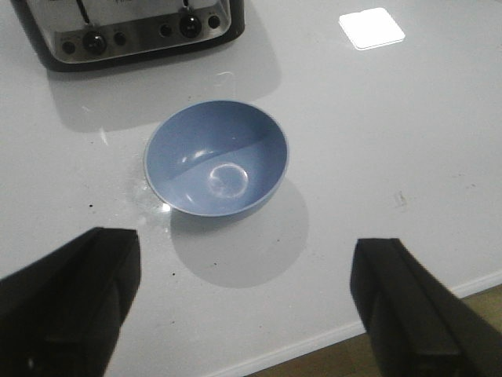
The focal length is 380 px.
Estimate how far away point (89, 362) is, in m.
0.074
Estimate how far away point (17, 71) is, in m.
0.513
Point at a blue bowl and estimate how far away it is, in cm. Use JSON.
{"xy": [216, 156], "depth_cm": 41.4}
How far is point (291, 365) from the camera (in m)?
0.306
